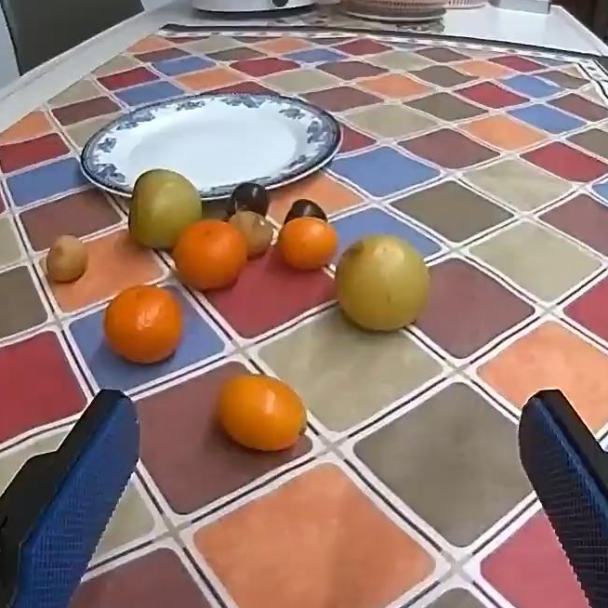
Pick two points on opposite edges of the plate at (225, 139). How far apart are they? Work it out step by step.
Actual size ≈ 21.6 cm
Edge pixels: (81, 162), (339, 132)
Size in the image = √((339 - 81)² + (162 - 132)²) = 260 px
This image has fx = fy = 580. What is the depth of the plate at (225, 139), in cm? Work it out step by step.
Distance from the camera = focal length × actual size / size in the image = 580 × 21.6 / 260 = 48.2 cm
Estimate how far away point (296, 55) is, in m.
0.728
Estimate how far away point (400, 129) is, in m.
0.516
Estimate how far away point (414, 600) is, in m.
0.174
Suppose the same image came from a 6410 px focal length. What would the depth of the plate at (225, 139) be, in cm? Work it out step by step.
Distance from the camera = focal length × actual size / size in the image = 6410 × 21.6 / 260 = 532.5 cm
